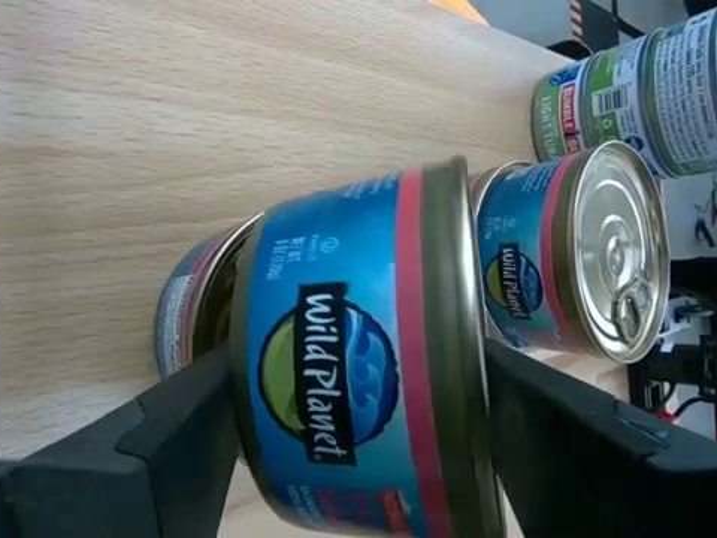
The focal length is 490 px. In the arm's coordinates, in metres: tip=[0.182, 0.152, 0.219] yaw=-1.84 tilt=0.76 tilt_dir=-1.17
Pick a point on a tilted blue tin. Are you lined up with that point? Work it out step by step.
Tilted blue tin: pixel (356, 351)
Spot straight below the gripper: (210, 343)
Gap right in the picture: about -0.022 m (measured parallel to the ground, though from here the point appears right of the landing spot)
Gap up in the picture: about 0.003 m
Picture right, in the arm's axes = (cos(yaw), sin(yaw)) = (cos(-1.84), sin(-1.84)) = (-0.266, -0.964)
Picture up, in the arm's axes = (-sin(yaw), cos(yaw)) = (0.964, -0.266)
Move = gap right * picture right + gap up * picture up = -0.022 * (-0.266, -0.964) + 0.003 * (0.964, -0.266) = (0.009, 0.020) m
Goal = tip + move = (0.182, 0.152) + (0.009, 0.020) = (0.191, 0.172) m
Distance to move = sqrt(0.009^2 + 0.020^2) = 0.022 m
Lined up (within 0.02 m)? 0.022 >= 0.02, so no
